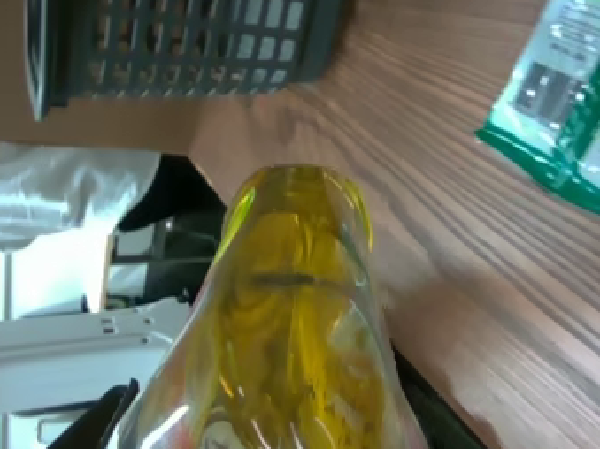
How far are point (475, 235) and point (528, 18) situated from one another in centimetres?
15.0

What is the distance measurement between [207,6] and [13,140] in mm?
500

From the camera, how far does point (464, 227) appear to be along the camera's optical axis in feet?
1.400

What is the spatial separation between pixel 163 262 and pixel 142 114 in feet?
6.410

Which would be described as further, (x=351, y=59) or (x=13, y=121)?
(x=13, y=121)

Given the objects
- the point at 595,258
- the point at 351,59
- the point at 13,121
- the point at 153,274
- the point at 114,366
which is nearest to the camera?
the point at 595,258

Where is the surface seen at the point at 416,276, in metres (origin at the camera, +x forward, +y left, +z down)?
(0.472, -0.094, 0.042)

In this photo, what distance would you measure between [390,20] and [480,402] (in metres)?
0.316

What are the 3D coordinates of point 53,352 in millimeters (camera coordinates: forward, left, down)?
(380, 166, 87)

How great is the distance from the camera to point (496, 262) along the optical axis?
40.1cm

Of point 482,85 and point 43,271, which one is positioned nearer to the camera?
point 482,85

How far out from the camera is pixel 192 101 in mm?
921

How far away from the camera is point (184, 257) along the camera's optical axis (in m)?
2.811

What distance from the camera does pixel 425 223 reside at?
1.518 feet

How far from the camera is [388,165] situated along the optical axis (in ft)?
1.646

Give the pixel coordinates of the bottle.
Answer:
(298,327)

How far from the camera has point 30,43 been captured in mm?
465

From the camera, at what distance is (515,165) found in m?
0.386
